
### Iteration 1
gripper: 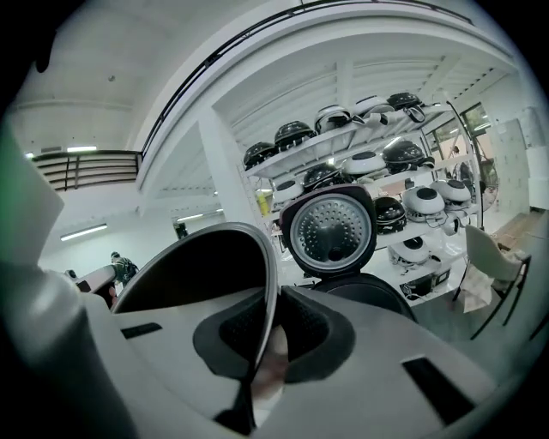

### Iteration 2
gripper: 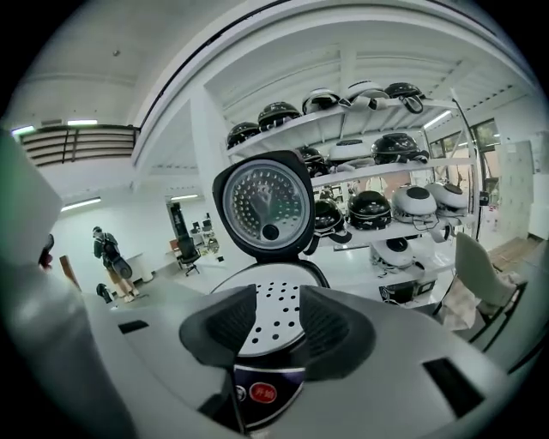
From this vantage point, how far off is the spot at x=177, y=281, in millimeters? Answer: About 2539 mm.
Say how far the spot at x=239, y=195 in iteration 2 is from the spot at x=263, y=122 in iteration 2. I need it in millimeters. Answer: About 778 mm.
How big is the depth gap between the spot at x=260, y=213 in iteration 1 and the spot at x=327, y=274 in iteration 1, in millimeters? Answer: About 726 mm.
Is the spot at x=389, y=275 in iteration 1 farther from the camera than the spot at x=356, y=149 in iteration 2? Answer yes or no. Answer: Yes.
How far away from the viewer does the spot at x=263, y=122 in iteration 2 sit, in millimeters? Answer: About 776 mm.
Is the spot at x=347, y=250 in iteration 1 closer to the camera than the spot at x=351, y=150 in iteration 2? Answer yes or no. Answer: Yes.
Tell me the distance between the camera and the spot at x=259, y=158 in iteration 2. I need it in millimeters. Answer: About 282 mm.
